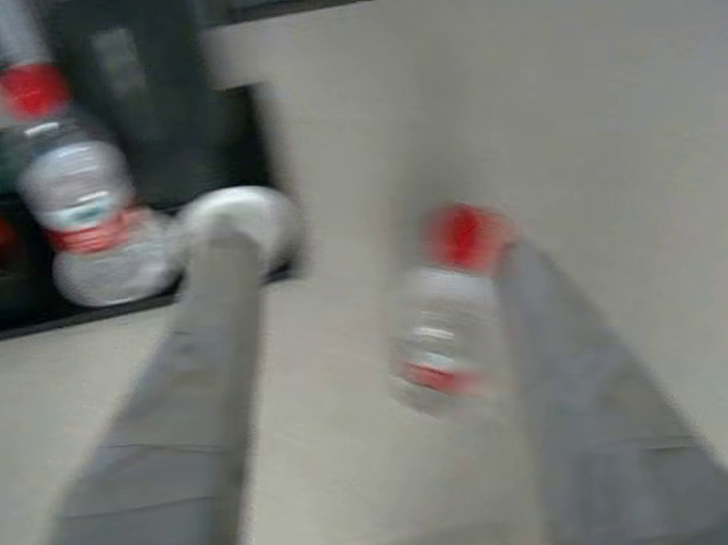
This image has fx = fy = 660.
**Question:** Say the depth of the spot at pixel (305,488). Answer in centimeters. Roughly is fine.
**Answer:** 47 cm

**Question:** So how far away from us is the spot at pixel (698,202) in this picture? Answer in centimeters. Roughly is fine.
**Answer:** 60 cm

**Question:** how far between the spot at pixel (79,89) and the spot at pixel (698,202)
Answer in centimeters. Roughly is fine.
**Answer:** 53 cm

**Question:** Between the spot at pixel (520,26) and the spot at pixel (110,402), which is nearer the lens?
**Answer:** the spot at pixel (110,402)

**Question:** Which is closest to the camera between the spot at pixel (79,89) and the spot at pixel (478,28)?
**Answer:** the spot at pixel (79,89)

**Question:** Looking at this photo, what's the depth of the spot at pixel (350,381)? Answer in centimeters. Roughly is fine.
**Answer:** 51 cm

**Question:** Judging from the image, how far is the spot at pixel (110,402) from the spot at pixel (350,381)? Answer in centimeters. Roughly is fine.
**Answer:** 19 cm

